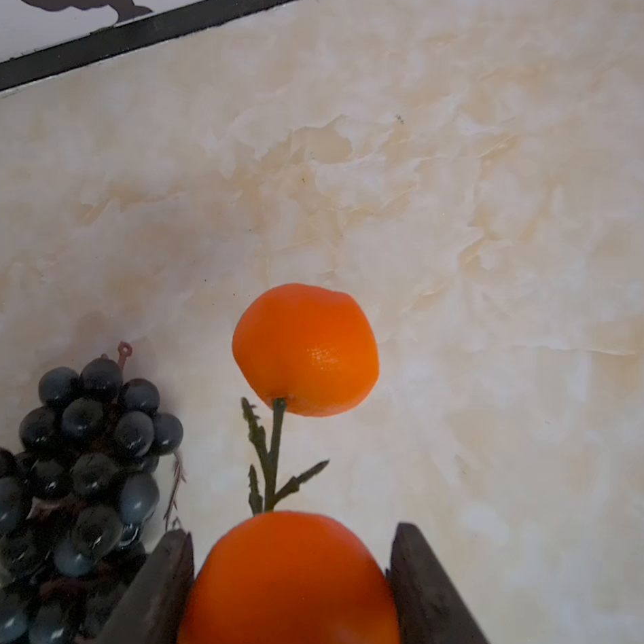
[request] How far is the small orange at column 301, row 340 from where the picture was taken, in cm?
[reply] I'd say 12.2 cm.
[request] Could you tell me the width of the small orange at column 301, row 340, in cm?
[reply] Close to 4.0 cm.
